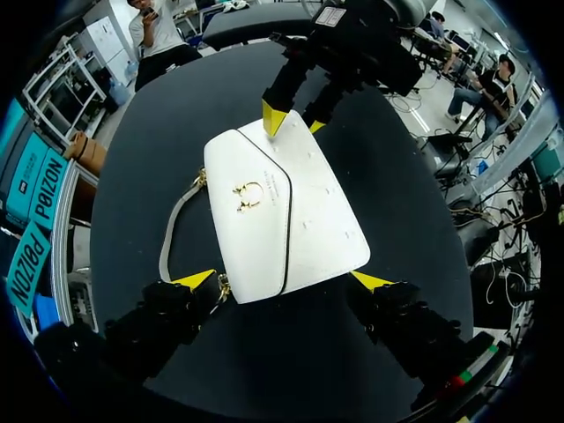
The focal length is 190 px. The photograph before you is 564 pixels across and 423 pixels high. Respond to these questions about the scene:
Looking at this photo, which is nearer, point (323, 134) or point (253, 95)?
point (323, 134)

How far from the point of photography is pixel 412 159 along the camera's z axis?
24.7cm

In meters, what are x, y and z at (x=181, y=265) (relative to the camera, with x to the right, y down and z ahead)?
(-0.135, 0.075, 0.216)

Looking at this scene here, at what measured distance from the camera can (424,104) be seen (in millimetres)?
1435

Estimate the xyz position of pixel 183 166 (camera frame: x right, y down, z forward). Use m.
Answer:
(-0.160, -0.071, 0.269)

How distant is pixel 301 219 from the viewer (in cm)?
16.9

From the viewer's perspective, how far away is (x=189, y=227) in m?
0.23

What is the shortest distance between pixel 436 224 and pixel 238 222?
277 millimetres

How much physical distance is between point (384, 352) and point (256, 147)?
0.30m

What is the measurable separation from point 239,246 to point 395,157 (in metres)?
0.26

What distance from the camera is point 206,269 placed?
0.21 meters

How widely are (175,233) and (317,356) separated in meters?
0.25

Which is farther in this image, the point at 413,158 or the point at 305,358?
the point at 413,158

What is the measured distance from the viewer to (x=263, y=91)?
319 mm

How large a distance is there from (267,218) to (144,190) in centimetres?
24.7

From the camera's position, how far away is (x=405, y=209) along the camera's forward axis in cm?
22.1

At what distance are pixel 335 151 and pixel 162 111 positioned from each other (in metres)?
0.41

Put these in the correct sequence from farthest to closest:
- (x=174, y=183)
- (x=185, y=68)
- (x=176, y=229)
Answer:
(x=185, y=68)
(x=174, y=183)
(x=176, y=229)

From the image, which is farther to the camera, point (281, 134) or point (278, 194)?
point (281, 134)

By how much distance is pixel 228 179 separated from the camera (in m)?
0.19

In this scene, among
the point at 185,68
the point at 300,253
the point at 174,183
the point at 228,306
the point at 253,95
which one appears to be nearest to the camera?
the point at 300,253

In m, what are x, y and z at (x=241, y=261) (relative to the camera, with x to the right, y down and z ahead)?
(-0.037, 0.047, 0.163)

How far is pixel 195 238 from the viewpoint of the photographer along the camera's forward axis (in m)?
0.23
